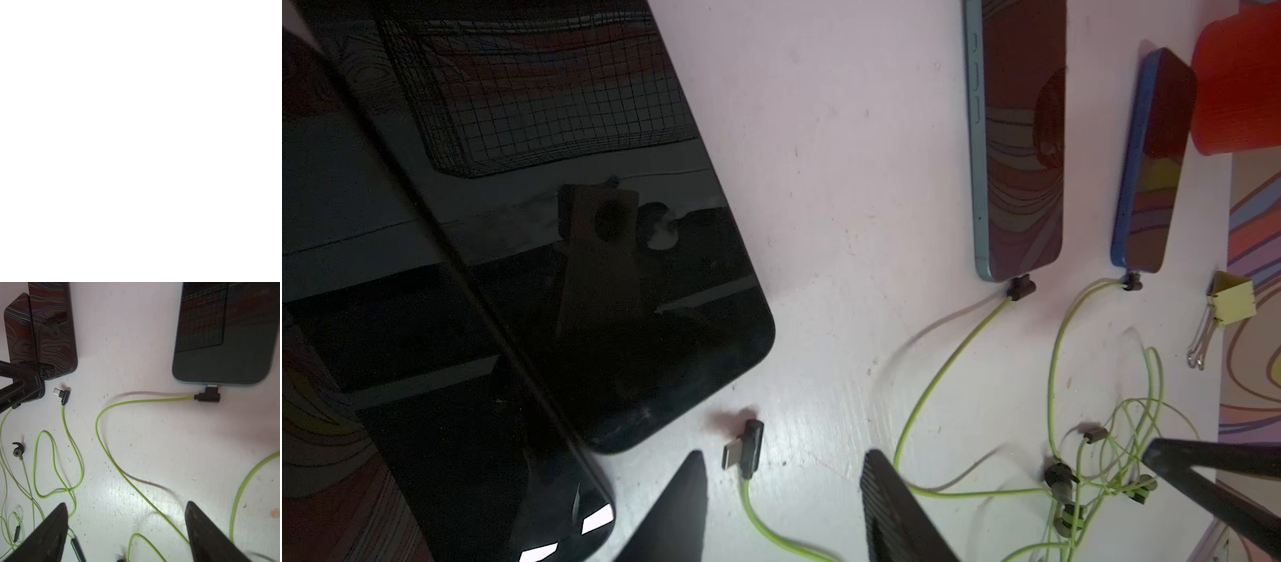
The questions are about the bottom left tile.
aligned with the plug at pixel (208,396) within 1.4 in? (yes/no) No.
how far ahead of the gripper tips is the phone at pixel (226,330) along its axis 3.3 in ahead.
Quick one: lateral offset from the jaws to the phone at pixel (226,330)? Should be 3.2 in right.
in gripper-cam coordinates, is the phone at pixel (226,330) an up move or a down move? Up, in the camera frame.
